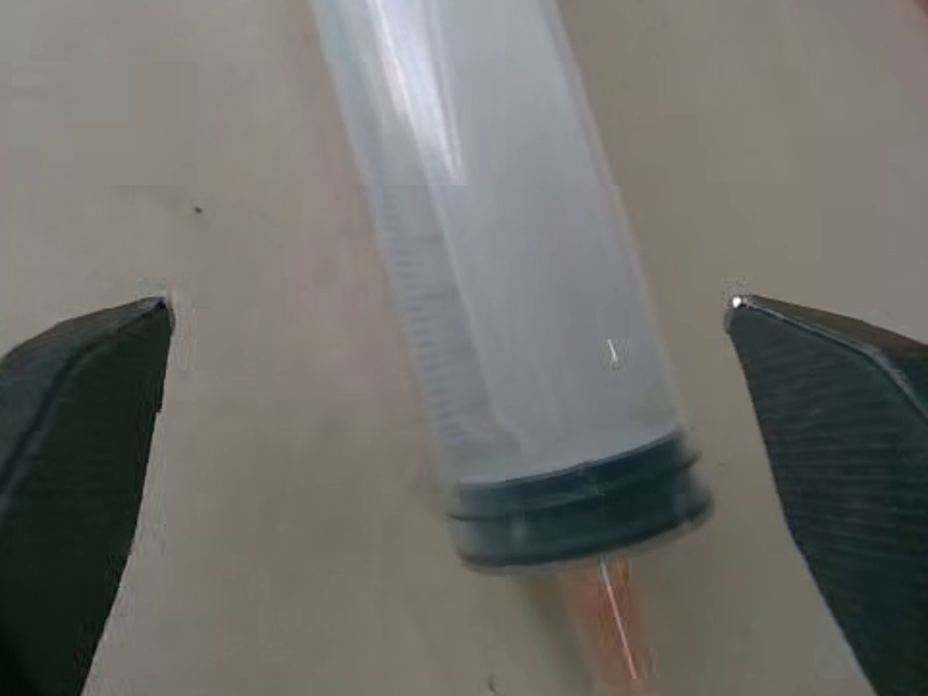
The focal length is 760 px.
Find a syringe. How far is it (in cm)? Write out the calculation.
Location: (498, 238)
Edge pixels: (369, 202), (598, 139)
Size in pixels = √((598 − 369)² + (202 − 139)²) = 238 px
Actual size ≈ 4.3 cm
Distance = focal length × actual size / size in pixels = 760 × 4.3 / 238 = 13.7 cm
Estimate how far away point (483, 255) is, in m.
0.134
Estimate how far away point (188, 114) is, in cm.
13.4
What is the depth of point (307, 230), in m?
0.132
